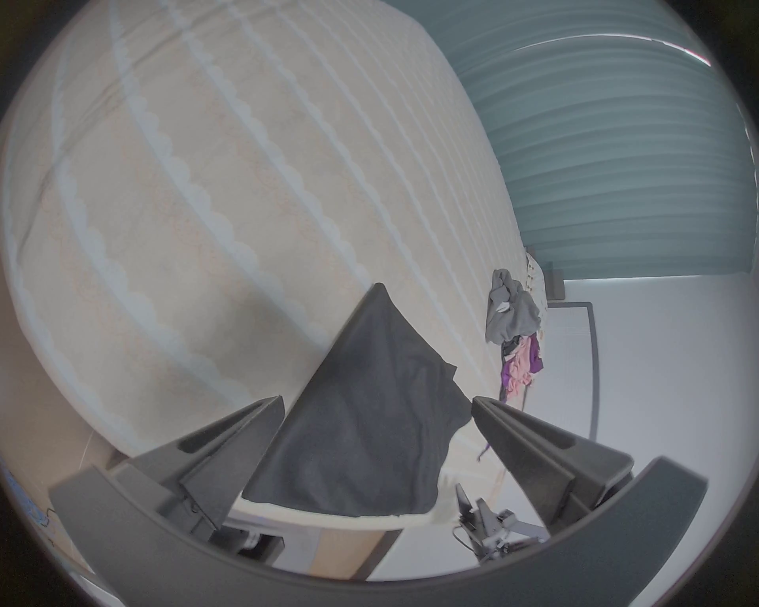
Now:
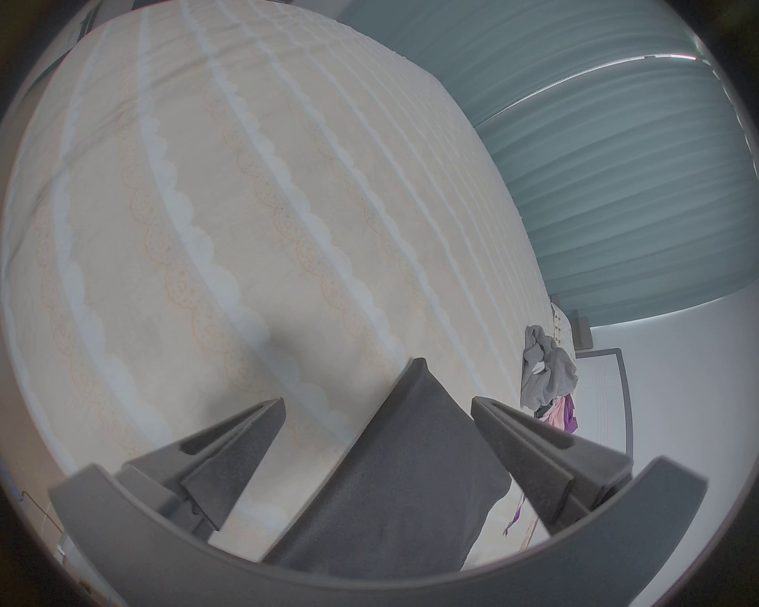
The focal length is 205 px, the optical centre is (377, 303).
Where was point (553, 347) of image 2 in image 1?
[519, 290]
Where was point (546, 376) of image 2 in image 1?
[510, 314]
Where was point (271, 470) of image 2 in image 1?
[266, 370]
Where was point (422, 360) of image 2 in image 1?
[381, 285]
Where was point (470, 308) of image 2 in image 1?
[433, 246]
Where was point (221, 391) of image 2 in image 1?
[225, 307]
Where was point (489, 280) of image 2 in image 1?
[455, 223]
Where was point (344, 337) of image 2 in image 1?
[317, 263]
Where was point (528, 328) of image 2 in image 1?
[495, 272]
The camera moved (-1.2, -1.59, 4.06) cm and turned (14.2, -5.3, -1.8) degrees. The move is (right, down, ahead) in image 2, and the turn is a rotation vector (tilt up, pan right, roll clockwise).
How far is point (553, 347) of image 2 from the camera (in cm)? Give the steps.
Match in image 1: (519, 290)
Lens distortion: too large to triangulate
Depth: about 44.4 cm
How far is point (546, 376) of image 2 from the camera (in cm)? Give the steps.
Match in image 1: (510, 314)
Lens distortion: too large to triangulate
Depth: about 37.2 cm
